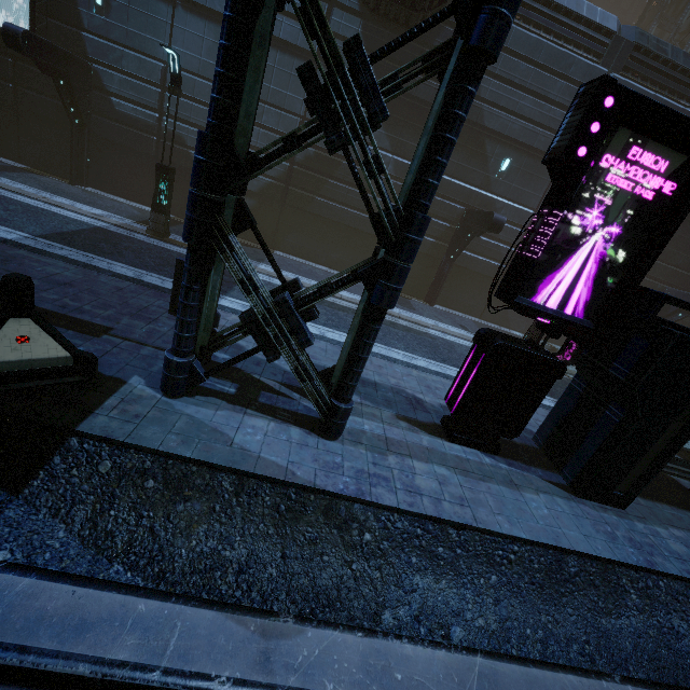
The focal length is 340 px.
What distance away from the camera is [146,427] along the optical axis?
15.3ft

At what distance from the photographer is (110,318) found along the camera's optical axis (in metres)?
6.77

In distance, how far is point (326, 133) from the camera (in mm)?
4023

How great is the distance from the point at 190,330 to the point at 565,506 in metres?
7.07

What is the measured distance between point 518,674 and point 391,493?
2274mm

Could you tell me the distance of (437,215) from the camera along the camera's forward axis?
1703 cm

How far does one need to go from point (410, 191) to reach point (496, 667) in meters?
5.62

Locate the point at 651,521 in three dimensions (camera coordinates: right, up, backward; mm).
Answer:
(5984, -3439, -6730)

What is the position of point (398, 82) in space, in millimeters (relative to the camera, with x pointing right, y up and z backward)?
(721, 3546, -4660)

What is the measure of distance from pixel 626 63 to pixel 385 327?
53.2 ft

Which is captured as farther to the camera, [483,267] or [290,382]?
[483,267]

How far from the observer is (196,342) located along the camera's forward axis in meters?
5.33

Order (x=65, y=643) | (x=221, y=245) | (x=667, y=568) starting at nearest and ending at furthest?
(x=65, y=643)
(x=221, y=245)
(x=667, y=568)

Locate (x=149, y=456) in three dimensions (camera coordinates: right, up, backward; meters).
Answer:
(-2.50, -1.43, -4.41)

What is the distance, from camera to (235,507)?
4516mm

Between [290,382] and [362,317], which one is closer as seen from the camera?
[362,317]

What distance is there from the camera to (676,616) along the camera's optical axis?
549 centimetres

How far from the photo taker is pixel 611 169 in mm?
5102

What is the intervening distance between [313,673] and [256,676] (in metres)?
0.53

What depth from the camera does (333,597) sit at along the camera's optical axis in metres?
4.36

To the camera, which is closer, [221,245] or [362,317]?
[221,245]

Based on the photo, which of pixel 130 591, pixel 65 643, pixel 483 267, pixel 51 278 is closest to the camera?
pixel 65 643

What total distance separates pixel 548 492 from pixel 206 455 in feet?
19.9
